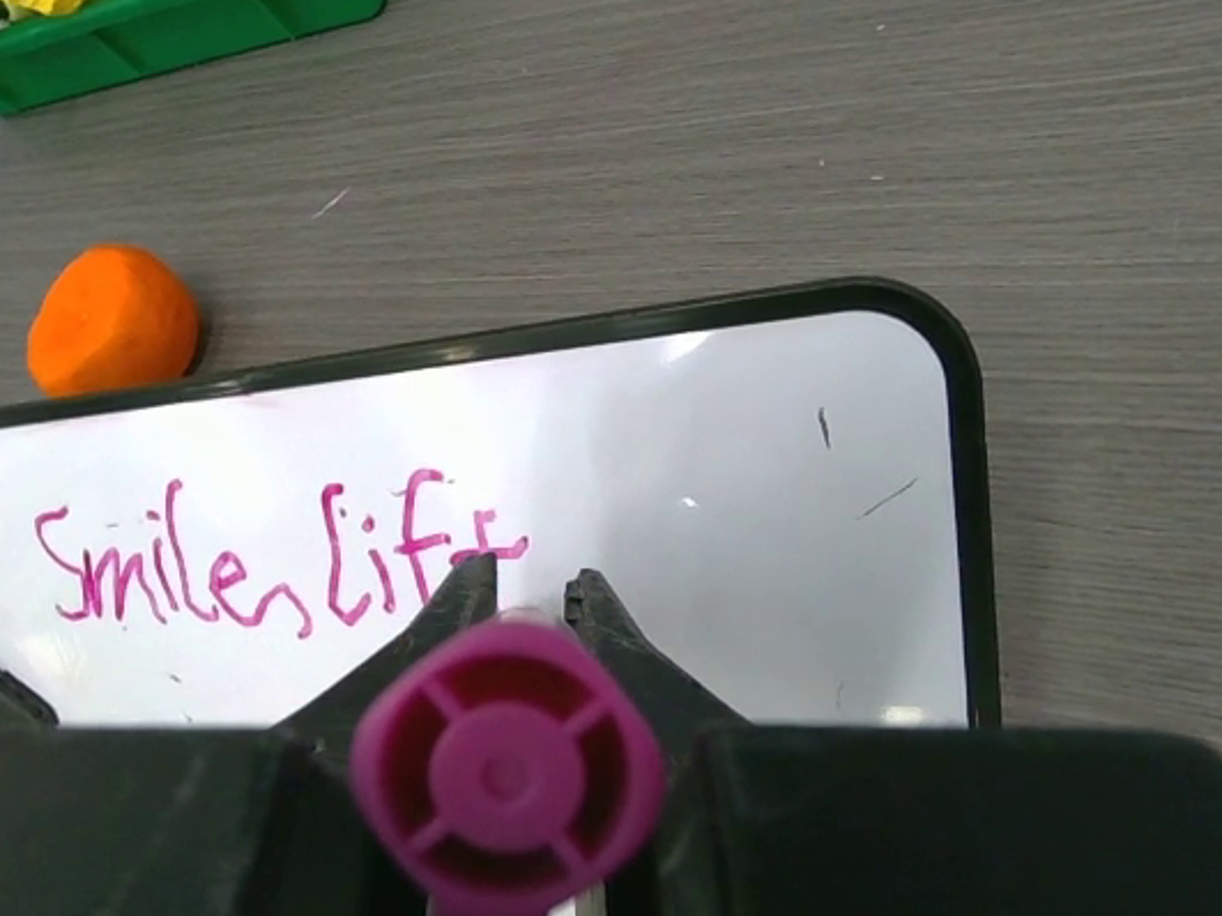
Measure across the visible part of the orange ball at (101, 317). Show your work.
Real span ≈ 7.9 cm
Edge pixels: (30, 327), (194, 305)
Apparent span = √((194 - 30)² + (327 - 305)²) = 165 px
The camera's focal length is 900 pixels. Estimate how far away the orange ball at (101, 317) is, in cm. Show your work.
Depth = focal length × real span / apparent span = 900 × 7.9 / 165 = 43.1 cm
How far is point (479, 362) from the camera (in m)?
0.182
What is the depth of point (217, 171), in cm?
48.4
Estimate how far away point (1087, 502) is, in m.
0.257
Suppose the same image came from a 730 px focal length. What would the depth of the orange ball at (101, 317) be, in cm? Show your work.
Depth = focal length × real span / apparent span = 730 × 7.9 / 165 = 35.0 cm
